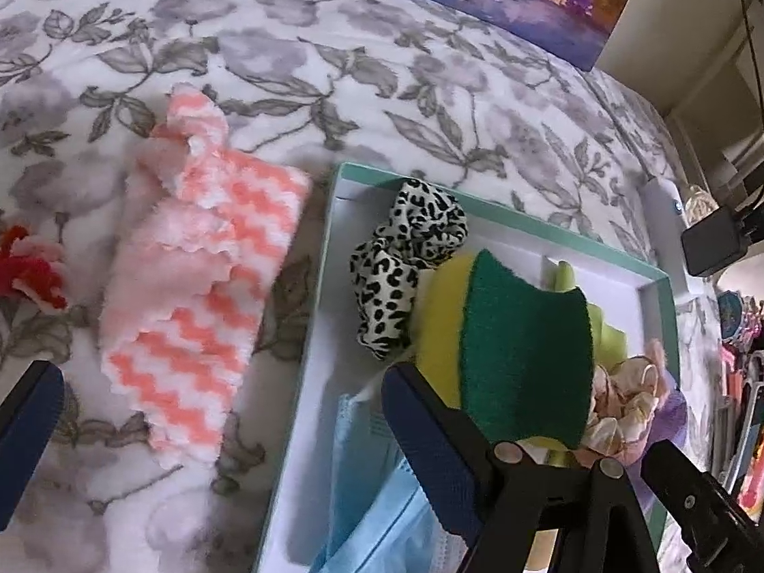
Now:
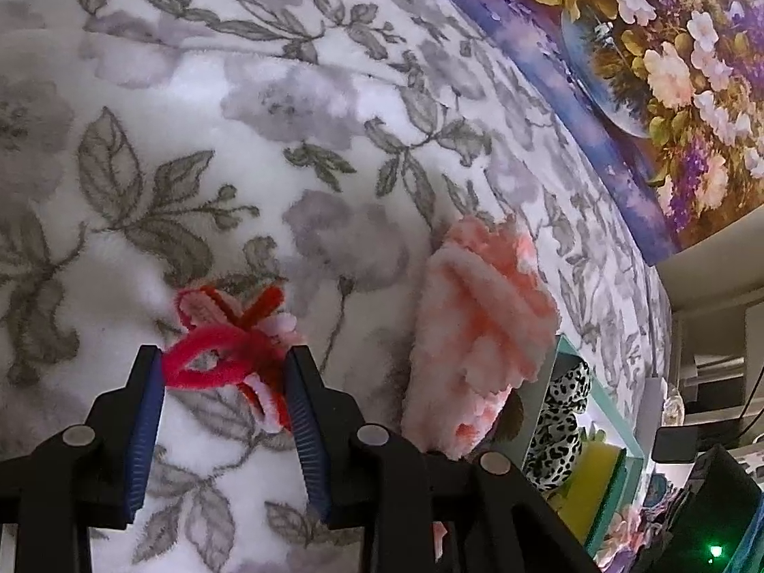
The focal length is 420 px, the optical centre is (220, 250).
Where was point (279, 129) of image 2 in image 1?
[9, 137]
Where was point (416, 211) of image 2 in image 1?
[133, 135]
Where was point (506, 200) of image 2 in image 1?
[267, 79]
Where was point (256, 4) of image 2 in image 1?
out of view
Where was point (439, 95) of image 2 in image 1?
[166, 35]
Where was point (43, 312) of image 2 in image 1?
out of view
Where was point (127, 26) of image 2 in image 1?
out of view
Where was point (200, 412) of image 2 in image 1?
out of view
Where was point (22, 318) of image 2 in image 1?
out of view
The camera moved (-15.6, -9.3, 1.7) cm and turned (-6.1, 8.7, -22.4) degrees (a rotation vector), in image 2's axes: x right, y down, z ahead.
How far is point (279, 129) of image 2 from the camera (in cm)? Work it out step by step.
Same point in image 1: (9, 137)
Lens distortion: too large to triangulate
Depth by eye ≈ 19.1 cm
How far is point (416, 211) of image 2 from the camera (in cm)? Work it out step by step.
Same point in image 1: (133, 135)
Lens distortion: too large to triangulate
Depth by eye ≈ 20.6 cm
